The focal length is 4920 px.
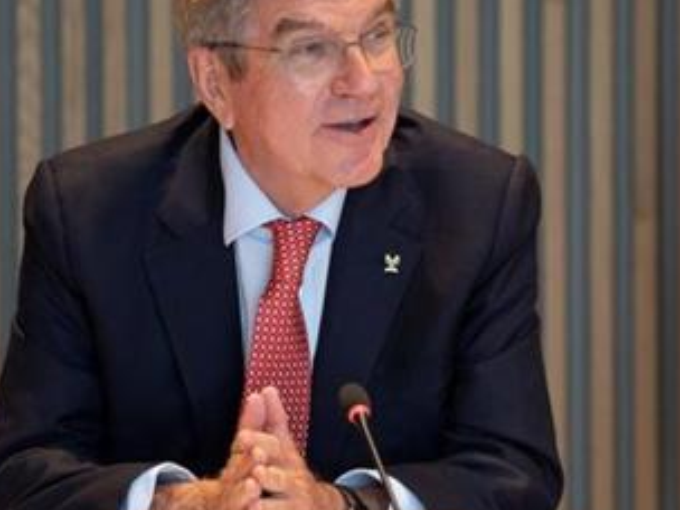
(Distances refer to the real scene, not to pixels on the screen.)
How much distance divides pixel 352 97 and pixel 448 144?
54 centimetres

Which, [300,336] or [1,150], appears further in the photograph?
[1,150]

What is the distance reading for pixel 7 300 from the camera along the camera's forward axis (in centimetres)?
1014

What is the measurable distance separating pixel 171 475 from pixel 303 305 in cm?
60

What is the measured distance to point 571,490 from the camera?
33.8 ft

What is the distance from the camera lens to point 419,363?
6.72m

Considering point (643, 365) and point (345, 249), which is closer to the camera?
point (345, 249)

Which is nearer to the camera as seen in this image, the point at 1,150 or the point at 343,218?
the point at 343,218

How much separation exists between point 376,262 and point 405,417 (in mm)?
215

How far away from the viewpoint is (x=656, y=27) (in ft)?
33.5

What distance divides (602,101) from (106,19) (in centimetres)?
104

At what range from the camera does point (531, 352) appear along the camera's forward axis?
6845mm

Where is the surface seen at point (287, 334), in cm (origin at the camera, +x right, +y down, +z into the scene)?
(-7, 11, 665)

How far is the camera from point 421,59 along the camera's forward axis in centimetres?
1026

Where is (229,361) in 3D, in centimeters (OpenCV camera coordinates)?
(-15, 14, 670)

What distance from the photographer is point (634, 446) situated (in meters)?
10.3

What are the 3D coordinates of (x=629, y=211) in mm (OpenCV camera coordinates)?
(602, -91, 10237)

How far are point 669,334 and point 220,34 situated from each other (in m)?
3.63

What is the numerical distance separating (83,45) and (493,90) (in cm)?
86

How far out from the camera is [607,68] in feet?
33.5

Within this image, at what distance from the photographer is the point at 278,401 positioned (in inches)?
237
